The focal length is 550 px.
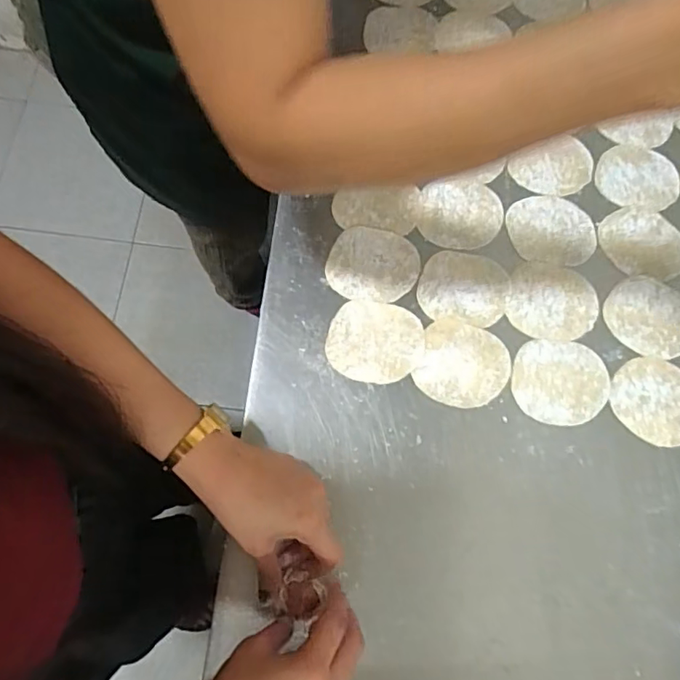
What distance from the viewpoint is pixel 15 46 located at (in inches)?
54.14

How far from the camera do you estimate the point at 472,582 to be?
17.51 inches

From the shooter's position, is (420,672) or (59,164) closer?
(420,672)

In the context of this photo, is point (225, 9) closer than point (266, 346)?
Yes

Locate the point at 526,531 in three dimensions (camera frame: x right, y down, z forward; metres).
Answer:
(0.150, 0.156, 0.459)

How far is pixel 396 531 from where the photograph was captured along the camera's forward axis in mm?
453

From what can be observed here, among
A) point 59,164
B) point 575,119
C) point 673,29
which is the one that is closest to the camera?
point 673,29

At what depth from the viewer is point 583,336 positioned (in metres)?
0.516

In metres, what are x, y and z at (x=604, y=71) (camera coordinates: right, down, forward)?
(0.119, -0.122, 0.255)

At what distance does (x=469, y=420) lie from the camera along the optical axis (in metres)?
0.485

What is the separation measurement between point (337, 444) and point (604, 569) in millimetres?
237

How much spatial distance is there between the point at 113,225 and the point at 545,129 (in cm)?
129.2

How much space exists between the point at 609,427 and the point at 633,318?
0.357 ft

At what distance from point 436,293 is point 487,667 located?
0.307m

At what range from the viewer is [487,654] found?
42.8 centimetres

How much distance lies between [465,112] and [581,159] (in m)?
0.355

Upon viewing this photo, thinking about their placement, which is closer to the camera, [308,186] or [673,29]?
[673,29]

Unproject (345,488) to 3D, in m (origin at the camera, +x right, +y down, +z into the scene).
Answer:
(0.002, 0.124, 0.461)

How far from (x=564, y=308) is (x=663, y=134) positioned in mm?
234

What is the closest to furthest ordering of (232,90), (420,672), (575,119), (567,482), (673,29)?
(673,29)
(575,119)
(232,90)
(420,672)
(567,482)

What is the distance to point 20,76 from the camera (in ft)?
4.645

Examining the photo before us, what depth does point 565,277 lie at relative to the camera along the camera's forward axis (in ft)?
1.747

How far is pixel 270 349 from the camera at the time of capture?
49.1 cm
